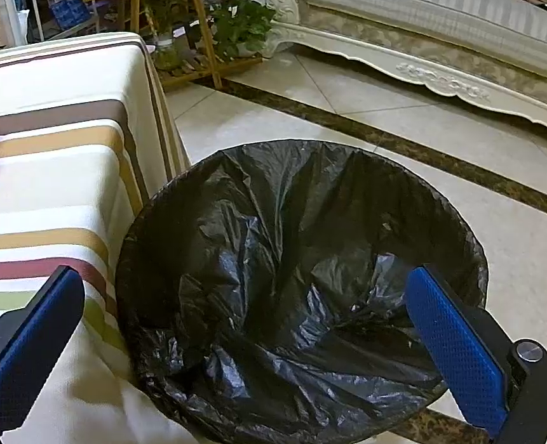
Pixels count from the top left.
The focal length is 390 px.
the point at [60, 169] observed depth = 9.1in
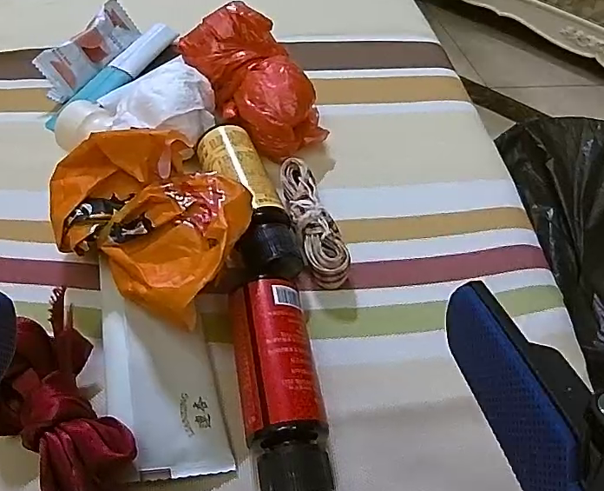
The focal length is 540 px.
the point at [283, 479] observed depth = 5.3in
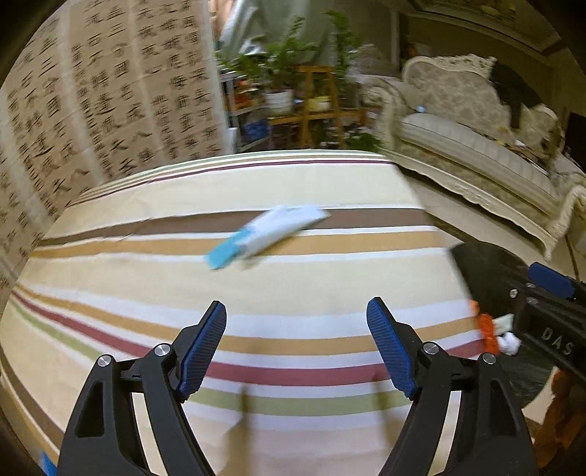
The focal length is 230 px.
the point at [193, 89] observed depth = 28.1in
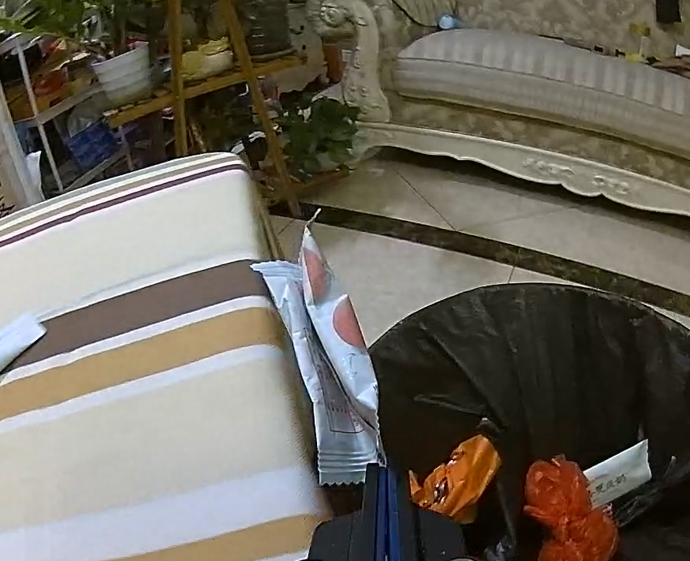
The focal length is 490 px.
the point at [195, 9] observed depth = 42.1in
